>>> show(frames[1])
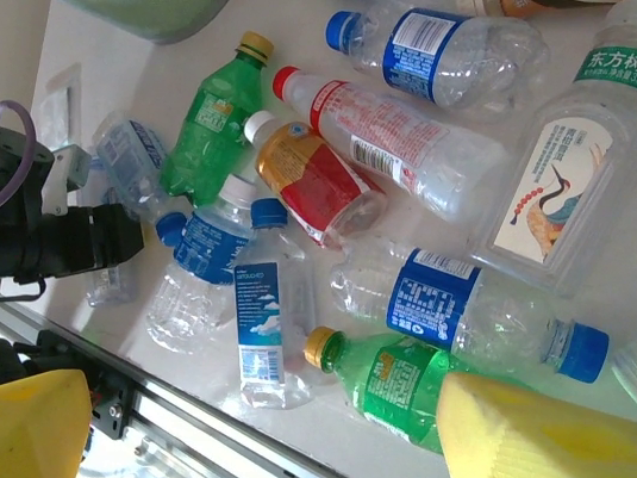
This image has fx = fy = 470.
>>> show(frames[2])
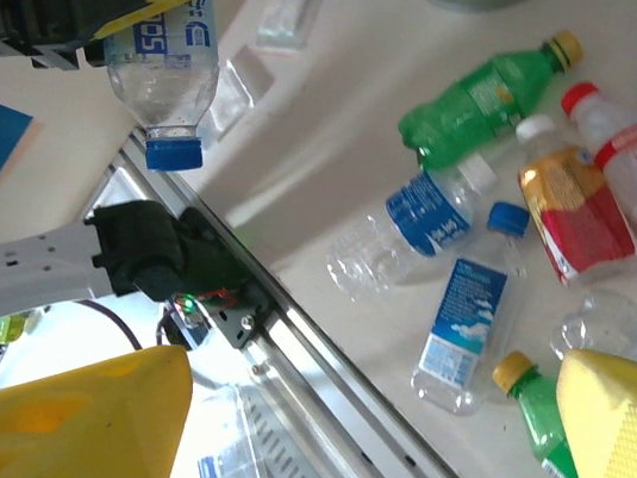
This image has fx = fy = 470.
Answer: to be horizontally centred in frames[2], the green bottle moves left.
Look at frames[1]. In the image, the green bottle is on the left.
